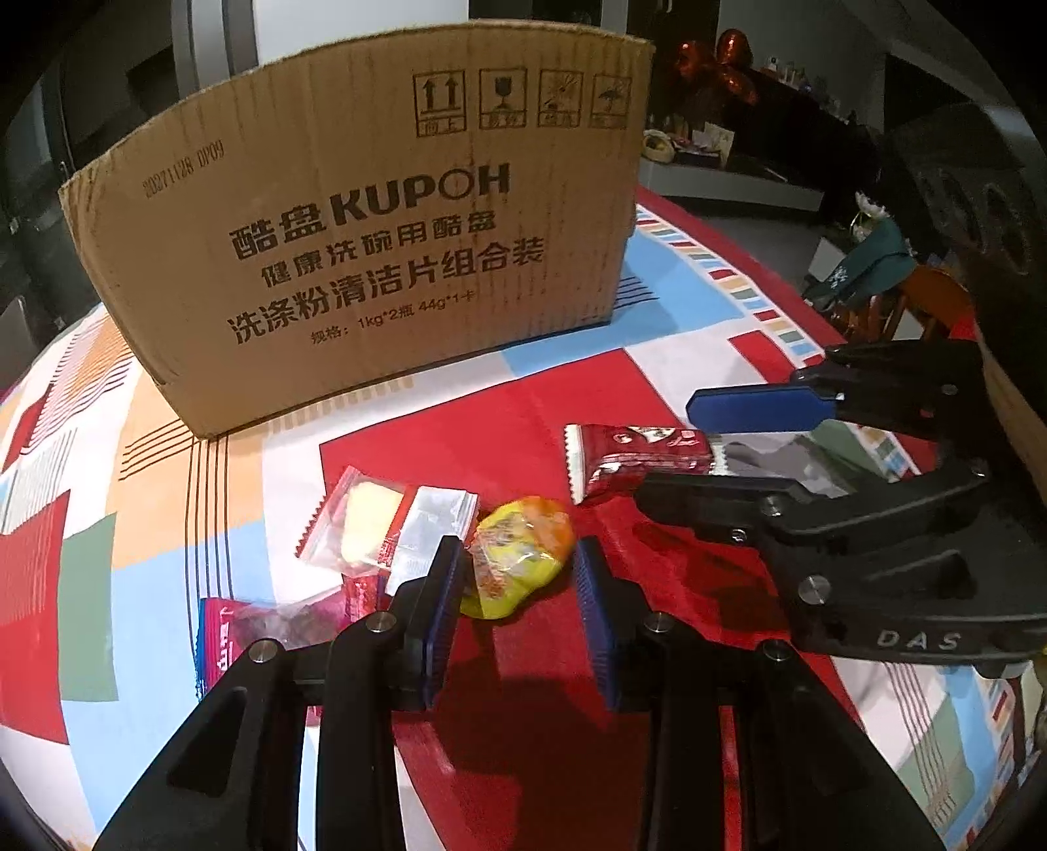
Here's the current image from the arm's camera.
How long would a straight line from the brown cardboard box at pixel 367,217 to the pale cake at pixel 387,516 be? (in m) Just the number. 0.106
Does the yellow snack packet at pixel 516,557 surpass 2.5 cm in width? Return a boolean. true
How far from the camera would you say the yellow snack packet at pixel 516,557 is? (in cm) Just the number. 12.0
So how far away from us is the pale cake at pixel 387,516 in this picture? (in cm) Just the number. 13.5
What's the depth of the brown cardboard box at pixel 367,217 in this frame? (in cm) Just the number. 11.7
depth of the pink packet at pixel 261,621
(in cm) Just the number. 10.6
